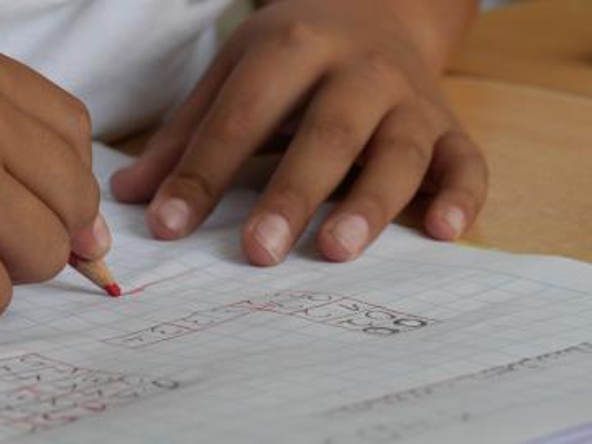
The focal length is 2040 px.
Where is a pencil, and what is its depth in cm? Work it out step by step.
Position in the image: (96, 273)
Opposite edges: (71, 255), (122, 293)
Size in pixels = √((122 - 71)² + (293 - 255)²) = 64 px
Physical size ≈ 1.8 cm
Depth = focal length × physical size / size in pixels = 2040 × 1.8 / 64 = 57.4 cm
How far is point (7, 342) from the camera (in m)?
0.538
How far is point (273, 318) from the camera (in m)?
0.550
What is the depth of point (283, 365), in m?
0.510
